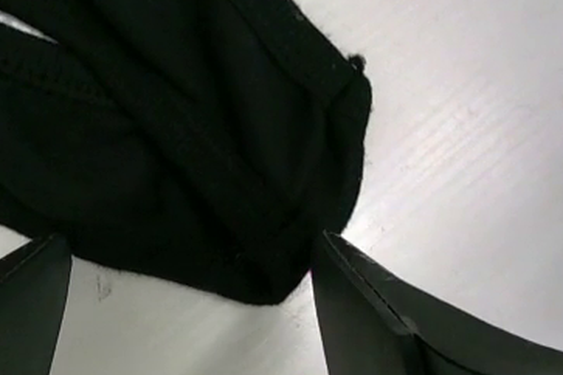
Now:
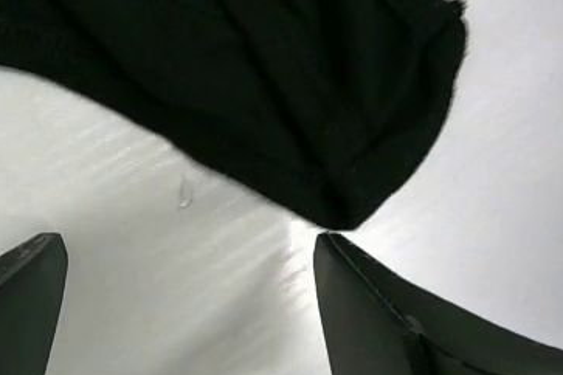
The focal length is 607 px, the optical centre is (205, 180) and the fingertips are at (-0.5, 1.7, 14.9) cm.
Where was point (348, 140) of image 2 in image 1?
[261, 215]
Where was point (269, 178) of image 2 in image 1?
[184, 267]
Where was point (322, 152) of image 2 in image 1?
[238, 231]
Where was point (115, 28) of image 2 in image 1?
[0, 140]
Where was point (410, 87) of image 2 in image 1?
[320, 152]
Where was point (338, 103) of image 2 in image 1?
[246, 179]
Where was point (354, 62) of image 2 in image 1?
[255, 138]
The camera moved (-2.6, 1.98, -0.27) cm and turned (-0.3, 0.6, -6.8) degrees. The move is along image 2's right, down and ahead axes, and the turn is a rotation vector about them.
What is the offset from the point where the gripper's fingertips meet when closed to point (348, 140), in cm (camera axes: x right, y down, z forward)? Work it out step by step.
Match in image 1: (261, 215)
Lens distortion: small
Without the rotation = (261, 215) rotated by (0.3, -0.6, 6.8) degrees = (250, 218)
Parallax in x = 250 - 348 = -98 px
Pixels from centre = 250 - 205 = 45 px
Depth = (focal length * move right - pixels from centre * move ahead) / parallax = (607 * (-2.6) - 45 * (-0.27)) / (-98) = (-1578.2 - (-12.15)) / (-98) = -1566.05 / (-98) = 16.0 cm
Right of the camera = (x - centre x) * depth / focal length = (348 - 205) * 16.0 / 607 = 3.8 cm
Down from the camera = (y - centre y) * depth / focal length = (140 - 180) * 16.0 / 607 = -1.1 cm
Offset = (right, down, depth) - fingertips = (3.8, -1.1, 16.0) - (-0.5, 1.7, 14.9) = (4.3, -2.8, 1.1) cm
Between the fingers? no
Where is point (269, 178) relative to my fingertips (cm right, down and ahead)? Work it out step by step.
Match in image 1: (184, 267)
Lens distortion: small
Without the rotation = (184, 267) rotated by (0.3, -0.6, 6.8) degrees = (168, 260)
Parallax in x = 168 - 269 = -101 px
Pixels from centre = 168 - 205 = -37 px
Depth = (focal length * move right - pixels from centre * move ahead) / parallax = (607 * (-2.6) - (-37) * (-0.27)) / (-101) = (-1578.2 - 9.99) / (-101) = -1588.19 / (-101) = 15.7 cm
Right of the camera = (x - centre x) * depth / focal length = (269 - 205) * 15.7 / 607 = 1.7 cm
Down from the camera = (y - centre y) * depth / focal length = (178 - 180) * 15.7 / 607 = -0.1 cm
Offset = (right, down, depth) - fingertips = (1.7, -0.1, 15.7) - (-0.5, 1.7, 14.9) = (2.2, -1.8, 0.8) cm
Between the fingers? no
